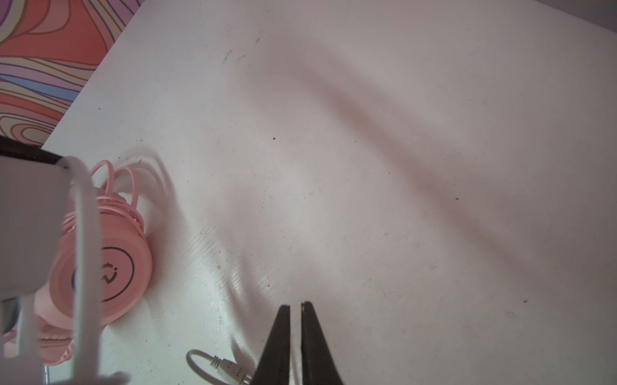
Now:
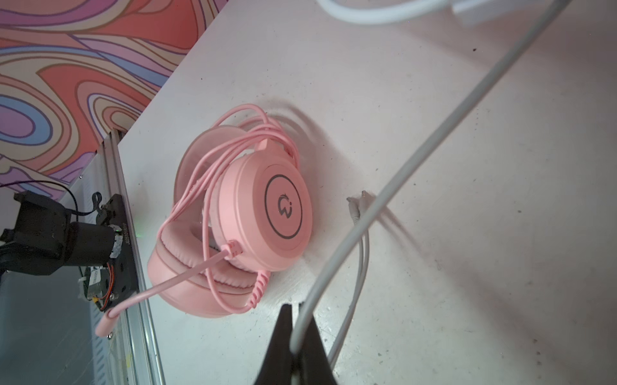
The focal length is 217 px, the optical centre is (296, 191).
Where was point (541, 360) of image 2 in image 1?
out of view
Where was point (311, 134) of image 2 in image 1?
[166, 190]
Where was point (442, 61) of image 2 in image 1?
[256, 142]
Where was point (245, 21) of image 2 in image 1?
[137, 53]
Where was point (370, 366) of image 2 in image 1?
out of view
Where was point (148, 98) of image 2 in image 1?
[61, 113]
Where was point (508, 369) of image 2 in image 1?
out of view
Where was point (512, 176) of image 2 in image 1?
[272, 256]
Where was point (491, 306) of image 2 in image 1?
[242, 354]
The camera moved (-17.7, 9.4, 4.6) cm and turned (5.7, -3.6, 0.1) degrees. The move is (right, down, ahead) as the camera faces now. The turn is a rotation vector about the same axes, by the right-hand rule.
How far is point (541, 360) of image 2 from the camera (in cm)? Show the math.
Same point in image 1: out of view, so can't triangulate
Depth by eye ≈ 13.6 cm
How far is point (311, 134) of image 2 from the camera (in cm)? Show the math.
Same point in image 1: (166, 190)
Lens distortion: small
Without the rotation = (166, 190) rotated by (-5.7, 3.6, -0.1) degrees = (183, 212)
Shift in x = 183 - 311 = -128 px
Pixels from centre = 183 - 296 = -113 px
Depth = (focal length · move right - pixels from centre · move ahead) / shift = (217 · (-17.7) - (-113) · 4.6) / (-128) = (-3840.9 - (-519.8)) / (-128) = -3321.1 / (-128) = 25.9 cm
